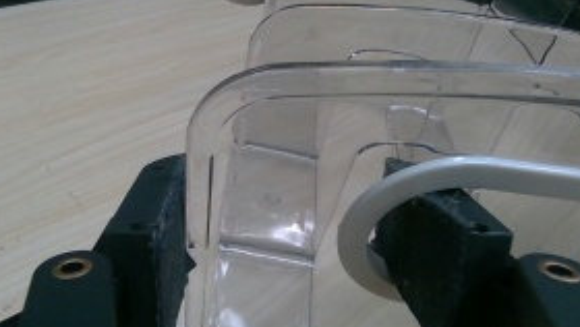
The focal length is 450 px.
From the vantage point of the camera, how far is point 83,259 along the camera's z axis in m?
0.07

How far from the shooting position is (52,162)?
9.88 inches

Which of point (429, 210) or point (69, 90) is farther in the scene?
point (69, 90)

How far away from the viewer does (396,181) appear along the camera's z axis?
0.09 m

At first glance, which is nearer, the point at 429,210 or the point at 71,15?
the point at 429,210

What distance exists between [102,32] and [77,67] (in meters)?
0.07

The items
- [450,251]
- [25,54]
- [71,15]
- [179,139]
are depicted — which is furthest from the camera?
[71,15]

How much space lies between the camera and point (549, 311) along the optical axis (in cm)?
6.2

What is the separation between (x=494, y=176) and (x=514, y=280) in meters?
0.02

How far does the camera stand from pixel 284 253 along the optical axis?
22.4 centimetres

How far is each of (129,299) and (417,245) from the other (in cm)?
5.4

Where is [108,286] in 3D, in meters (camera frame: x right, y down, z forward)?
(-0.026, 0.018, 0.062)

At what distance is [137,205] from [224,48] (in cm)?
33.3

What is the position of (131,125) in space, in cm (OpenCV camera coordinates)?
(-10.5, -2.5, 28.9)

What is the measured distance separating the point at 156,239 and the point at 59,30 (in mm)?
379

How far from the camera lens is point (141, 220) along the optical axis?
2.88 inches

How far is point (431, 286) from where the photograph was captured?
0.276 feet

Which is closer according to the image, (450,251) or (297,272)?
(450,251)

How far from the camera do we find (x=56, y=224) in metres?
0.22

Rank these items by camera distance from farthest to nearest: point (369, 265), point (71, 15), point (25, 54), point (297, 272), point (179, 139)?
point (71, 15)
point (25, 54)
point (179, 139)
point (297, 272)
point (369, 265)

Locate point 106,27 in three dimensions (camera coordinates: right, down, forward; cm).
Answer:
(-16.7, -12.4, 39.3)

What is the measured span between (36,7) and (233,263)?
1.144 ft

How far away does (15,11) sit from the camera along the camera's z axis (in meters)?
0.39
